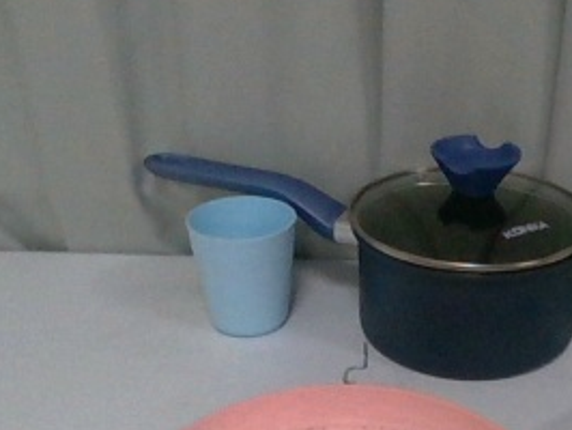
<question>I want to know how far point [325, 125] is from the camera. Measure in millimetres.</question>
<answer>Roughly 659 mm</answer>
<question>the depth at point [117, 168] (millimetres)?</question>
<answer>Roughly 701 mm</answer>
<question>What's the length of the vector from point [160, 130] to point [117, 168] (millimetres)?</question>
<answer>Roughly 49 mm</answer>
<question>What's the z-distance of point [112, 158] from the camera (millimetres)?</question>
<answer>Roughly 695 mm</answer>
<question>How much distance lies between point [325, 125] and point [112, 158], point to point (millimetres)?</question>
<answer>Roughly 168 mm</answer>
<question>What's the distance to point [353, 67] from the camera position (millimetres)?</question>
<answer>Roughly 637 mm</answer>
